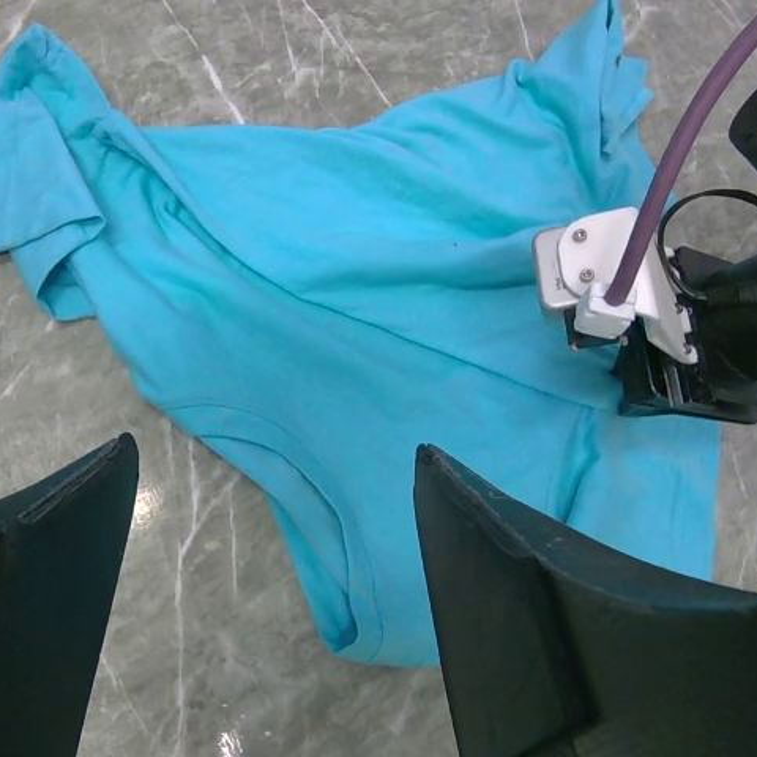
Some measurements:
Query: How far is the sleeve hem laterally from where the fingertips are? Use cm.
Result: Roughly 13.4cm to the left.
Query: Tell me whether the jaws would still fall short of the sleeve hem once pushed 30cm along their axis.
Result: Nope.
